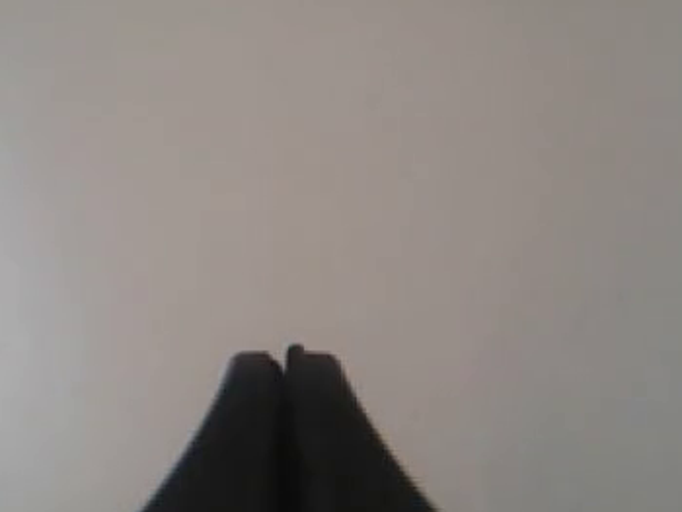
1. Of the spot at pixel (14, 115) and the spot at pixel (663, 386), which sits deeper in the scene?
The spot at pixel (14, 115).
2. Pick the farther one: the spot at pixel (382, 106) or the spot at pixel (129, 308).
The spot at pixel (382, 106).
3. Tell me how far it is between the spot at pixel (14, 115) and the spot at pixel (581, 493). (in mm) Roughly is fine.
Roughly 243 mm.
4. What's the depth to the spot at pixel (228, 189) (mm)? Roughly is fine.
Roughly 326 mm.
